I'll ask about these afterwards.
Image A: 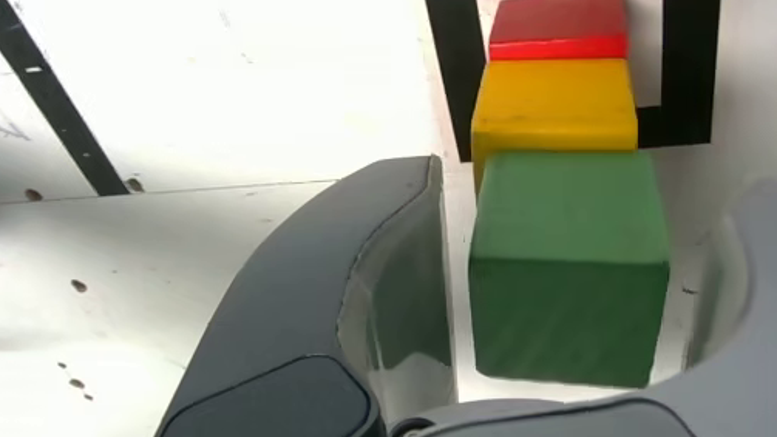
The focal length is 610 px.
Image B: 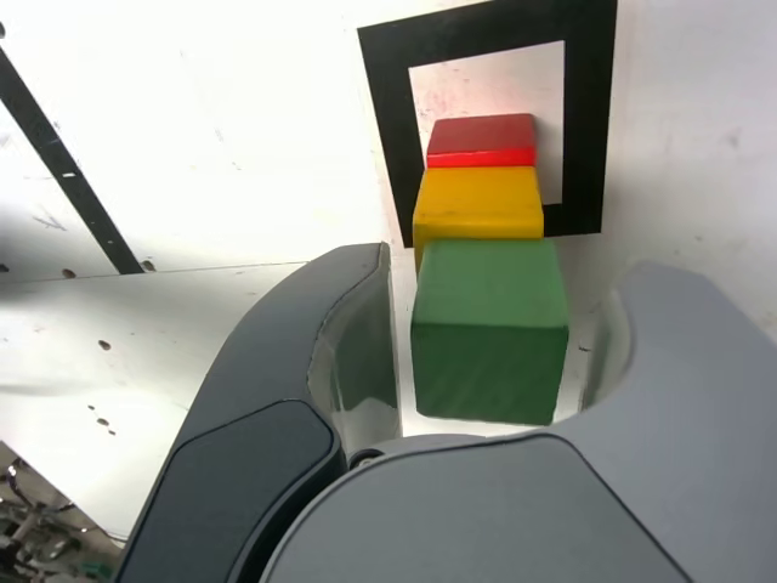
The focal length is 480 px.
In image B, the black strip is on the left.
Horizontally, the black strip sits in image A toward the left.
